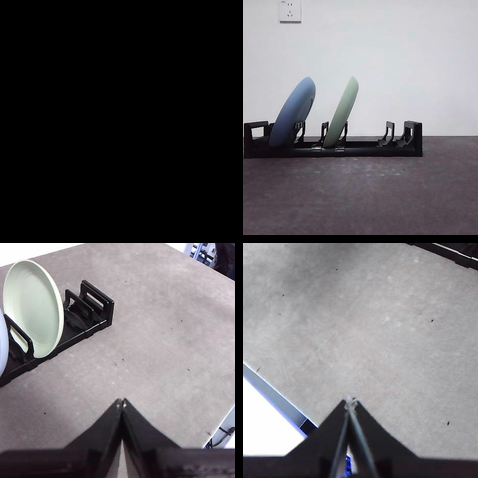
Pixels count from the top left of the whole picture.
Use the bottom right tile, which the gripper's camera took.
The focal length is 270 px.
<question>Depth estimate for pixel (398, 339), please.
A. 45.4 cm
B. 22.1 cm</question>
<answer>A</answer>
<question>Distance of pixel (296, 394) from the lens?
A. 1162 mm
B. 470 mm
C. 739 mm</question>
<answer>B</answer>
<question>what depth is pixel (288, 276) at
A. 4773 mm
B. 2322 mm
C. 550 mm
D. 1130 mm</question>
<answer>C</answer>
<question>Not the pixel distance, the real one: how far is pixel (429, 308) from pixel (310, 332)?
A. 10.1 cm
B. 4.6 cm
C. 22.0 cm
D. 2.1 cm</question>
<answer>C</answer>
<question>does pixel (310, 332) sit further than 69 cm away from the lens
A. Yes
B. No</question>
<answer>B</answer>
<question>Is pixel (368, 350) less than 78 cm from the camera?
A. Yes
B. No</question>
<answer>A</answer>
